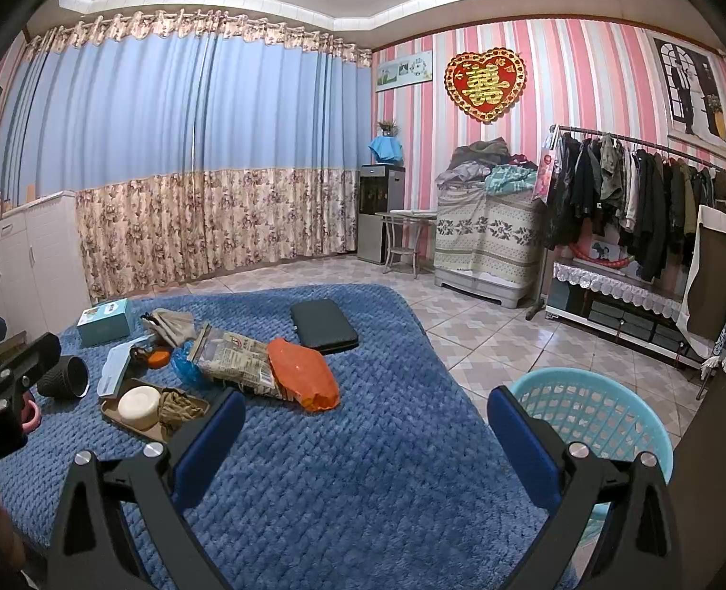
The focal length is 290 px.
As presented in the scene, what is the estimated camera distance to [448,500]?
0.606ft

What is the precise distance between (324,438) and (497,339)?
1.479 m

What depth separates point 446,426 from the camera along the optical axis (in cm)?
26.8

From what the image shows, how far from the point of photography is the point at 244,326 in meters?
0.468

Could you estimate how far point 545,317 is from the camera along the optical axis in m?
1.793

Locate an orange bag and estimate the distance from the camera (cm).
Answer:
[304,373], 32.7 cm

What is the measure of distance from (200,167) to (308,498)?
2628 millimetres

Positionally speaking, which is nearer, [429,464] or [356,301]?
[429,464]

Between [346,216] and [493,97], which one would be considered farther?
[346,216]

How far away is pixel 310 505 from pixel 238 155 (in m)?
2.736

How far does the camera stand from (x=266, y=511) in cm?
17.2

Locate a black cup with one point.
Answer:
(65, 378)

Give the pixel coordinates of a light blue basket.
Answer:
(596, 418)

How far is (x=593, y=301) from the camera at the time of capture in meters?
1.524

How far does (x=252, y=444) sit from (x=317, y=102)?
10.412 feet

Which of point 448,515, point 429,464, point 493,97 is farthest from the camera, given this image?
point 493,97

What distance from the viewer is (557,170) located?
4.725 feet

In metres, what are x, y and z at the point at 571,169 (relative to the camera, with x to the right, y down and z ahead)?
(1.302, -0.793, 1.362)

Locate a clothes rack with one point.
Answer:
(649,204)

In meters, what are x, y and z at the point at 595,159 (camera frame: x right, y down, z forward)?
(1.431, -0.850, 1.230)

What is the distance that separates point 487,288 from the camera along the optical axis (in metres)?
2.051
